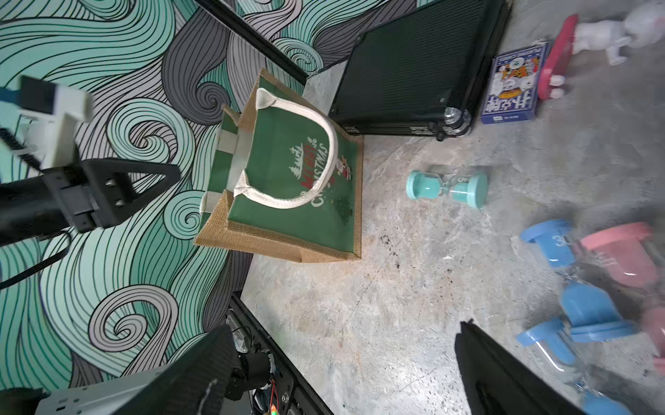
Input: Horizontally in the image, is the canvas bag at pixel 303,182 on the left or the right of the black case at pixel 419,64?
Output: Left.
Input: Which vertical image direction gets the gripper out of the way of the black case at pixel 419,64?
Output: Down.
Input: With respect to the image's vertical axis, is the canvas bag at pixel 303,182 displaced down or up from the black case at pixel 419,64?
Output: Down.
Input: Advancing 20 centimeters: do the gripper fingertips stop short of the black case at pixel 419,64?
Output: Yes.
